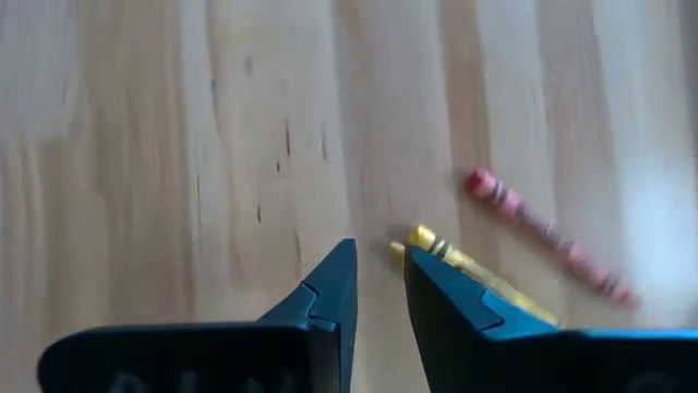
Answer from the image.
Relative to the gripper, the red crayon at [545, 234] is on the right.
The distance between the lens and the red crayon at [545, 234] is 14.9 cm.
